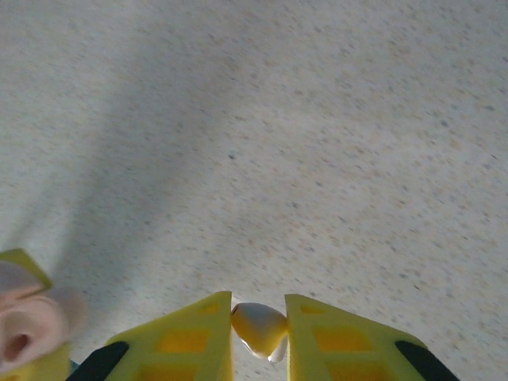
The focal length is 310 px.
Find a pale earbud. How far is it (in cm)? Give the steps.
Position in the image: (258, 327)
Endpoints: (255, 355), (262, 304)
Size in pixels = sqrt((262 - 255)**2 + (355 - 304)**2) = 51 px
True size ~ 1.3 cm
Depth = focal length * true size / size in pixels = 310 * 1.3 / 51 = 7.9 cm
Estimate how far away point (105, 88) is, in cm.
33.7
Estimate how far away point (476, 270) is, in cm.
21.1
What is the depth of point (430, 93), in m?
0.220
